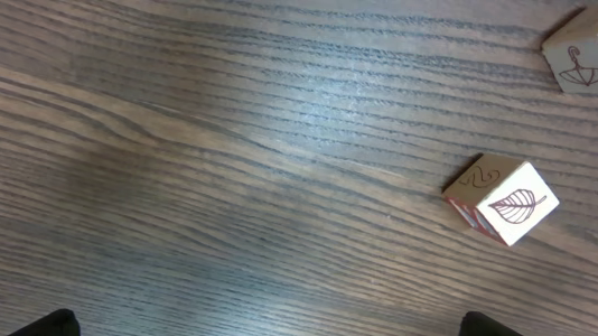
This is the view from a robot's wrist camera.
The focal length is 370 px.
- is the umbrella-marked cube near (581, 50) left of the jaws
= No.
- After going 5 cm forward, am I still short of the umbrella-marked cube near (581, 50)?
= Yes.
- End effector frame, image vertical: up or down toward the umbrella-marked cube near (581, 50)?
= up
